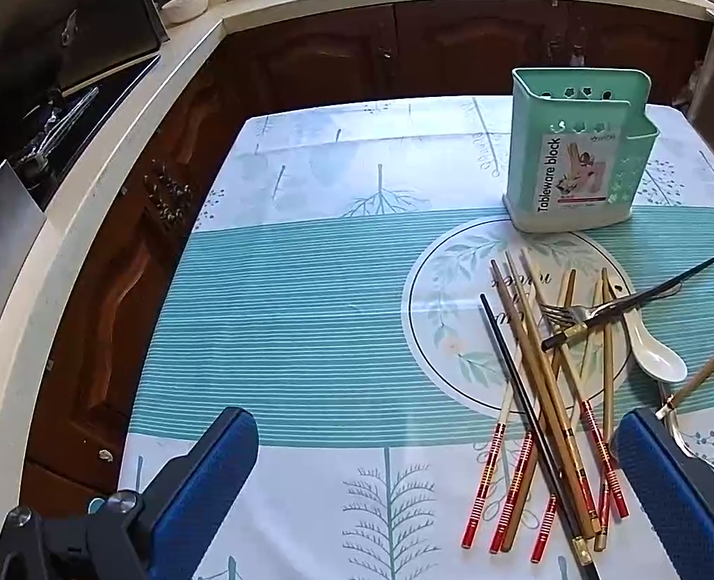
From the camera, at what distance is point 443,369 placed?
1.030 feet

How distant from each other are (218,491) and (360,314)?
0.268m

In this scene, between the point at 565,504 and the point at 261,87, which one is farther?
the point at 261,87

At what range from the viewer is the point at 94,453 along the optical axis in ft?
1.242

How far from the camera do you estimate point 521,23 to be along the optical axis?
0.712 m

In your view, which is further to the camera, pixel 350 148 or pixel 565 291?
pixel 350 148

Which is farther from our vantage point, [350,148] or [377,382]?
[350,148]

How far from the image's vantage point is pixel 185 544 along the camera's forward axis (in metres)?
0.076

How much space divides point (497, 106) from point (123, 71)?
66.3 cm

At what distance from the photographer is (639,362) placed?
27.0 cm

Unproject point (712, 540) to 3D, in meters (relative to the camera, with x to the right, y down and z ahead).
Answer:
(0.065, 0.049, 0.050)

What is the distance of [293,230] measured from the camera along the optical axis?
434mm

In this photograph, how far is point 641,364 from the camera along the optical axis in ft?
0.881

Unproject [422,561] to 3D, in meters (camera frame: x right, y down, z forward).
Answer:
(0.035, 0.175, 0.234)

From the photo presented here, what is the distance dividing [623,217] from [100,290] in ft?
1.860

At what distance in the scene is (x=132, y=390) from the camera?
473mm

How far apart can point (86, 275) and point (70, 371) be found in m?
0.103

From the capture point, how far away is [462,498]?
10.03 inches

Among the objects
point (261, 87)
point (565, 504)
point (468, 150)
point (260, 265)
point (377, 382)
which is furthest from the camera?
point (261, 87)

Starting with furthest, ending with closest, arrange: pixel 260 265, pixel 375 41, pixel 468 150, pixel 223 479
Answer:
pixel 375 41, pixel 468 150, pixel 260 265, pixel 223 479

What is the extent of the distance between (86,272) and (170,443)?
0.217m

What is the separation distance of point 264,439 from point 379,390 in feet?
0.315

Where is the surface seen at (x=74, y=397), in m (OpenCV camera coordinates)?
(-0.300, 0.107, 0.366)
